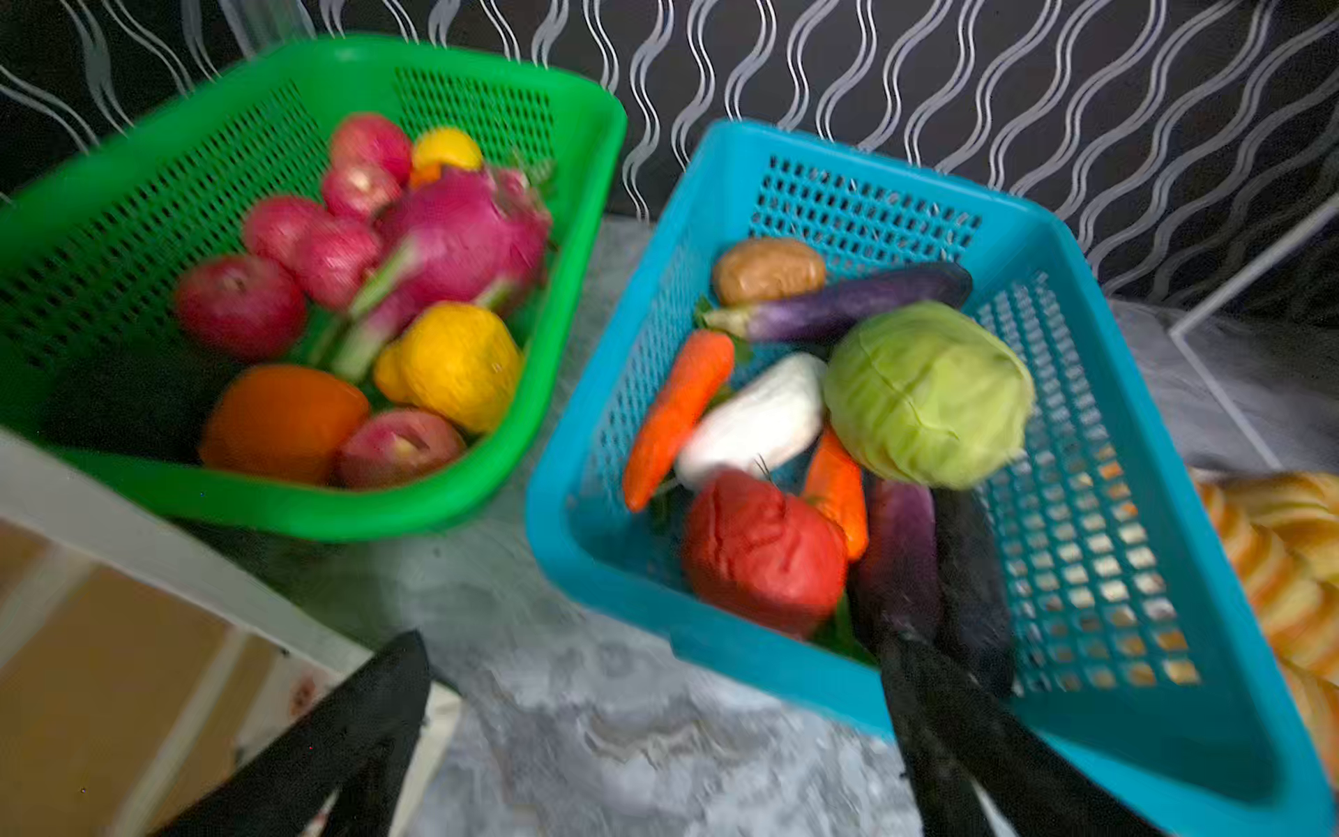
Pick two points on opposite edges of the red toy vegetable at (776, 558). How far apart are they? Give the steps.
Actual size ≈ 7.2 cm
Edges: (687, 520), (844, 587)
Size in pixels = √((844 − 687)² + (587 − 520)²) = 171 px
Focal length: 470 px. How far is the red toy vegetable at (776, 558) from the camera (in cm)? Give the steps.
Depth = focal length × actual size / size in pixels = 470 × 7.2 / 171 = 19.8 cm
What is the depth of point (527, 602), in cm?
24.0
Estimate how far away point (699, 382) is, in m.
0.263
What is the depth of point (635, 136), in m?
0.431
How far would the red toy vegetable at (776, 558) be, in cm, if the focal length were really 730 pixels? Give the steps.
Depth = focal length × actual size / size in pixels = 730 × 7.2 / 171 = 30.7 cm
